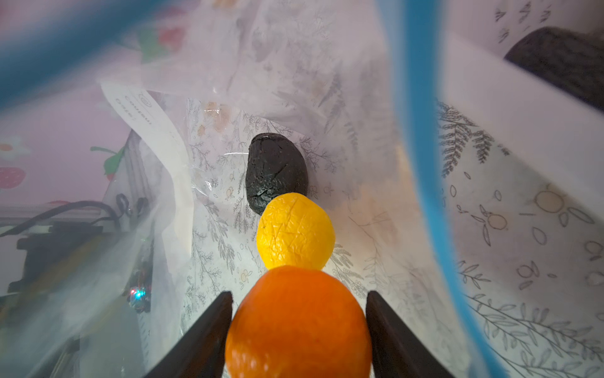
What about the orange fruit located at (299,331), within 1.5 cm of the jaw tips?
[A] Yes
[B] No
[B]

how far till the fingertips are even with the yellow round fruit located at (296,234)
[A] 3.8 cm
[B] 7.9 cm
[A]

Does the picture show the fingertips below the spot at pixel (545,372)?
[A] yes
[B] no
[B]

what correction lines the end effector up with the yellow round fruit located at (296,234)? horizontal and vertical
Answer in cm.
right: 0.0 cm, then up: 0.6 cm

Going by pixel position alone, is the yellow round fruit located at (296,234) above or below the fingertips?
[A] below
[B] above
[B]

